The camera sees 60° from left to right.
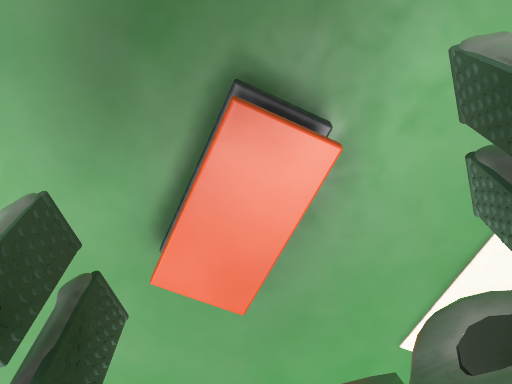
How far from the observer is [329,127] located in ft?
0.67

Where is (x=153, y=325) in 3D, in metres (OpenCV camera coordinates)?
(-0.062, 0.081, 0.270)

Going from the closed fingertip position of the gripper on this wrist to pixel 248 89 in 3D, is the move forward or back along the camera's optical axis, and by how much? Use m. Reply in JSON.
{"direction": "forward", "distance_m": 0.067}

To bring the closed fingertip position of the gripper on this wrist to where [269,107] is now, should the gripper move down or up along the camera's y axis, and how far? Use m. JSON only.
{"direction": "up", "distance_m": 0.040}

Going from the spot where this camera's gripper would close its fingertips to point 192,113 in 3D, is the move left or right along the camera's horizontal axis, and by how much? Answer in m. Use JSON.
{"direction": "left", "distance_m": 0.032}

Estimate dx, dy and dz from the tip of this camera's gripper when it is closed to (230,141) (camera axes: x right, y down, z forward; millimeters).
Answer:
(-13, -23, 51)

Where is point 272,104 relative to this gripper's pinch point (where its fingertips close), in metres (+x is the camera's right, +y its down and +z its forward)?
(0.005, -0.042, 0.070)

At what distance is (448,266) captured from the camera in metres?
0.25

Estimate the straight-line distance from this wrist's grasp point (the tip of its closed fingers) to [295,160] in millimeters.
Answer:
59

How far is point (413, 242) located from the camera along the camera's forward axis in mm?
244

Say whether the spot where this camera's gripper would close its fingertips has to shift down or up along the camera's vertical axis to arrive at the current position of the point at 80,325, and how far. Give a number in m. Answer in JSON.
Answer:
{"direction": "down", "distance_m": 0.034}

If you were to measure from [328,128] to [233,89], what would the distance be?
0.153ft

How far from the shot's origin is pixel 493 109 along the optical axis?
0.312 feet

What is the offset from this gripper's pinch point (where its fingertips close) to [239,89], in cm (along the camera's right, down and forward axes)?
(-1.0, -4.8, 6.7)

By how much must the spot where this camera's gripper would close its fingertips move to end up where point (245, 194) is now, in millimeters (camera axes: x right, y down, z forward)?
(-7, -2, 62)

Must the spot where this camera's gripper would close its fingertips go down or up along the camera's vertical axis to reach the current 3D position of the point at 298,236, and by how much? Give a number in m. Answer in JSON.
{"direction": "down", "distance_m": 0.021}

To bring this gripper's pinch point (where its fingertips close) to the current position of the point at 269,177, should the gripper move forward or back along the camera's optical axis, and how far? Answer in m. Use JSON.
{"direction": "forward", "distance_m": 0.058}

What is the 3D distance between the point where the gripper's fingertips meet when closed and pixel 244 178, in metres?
0.06
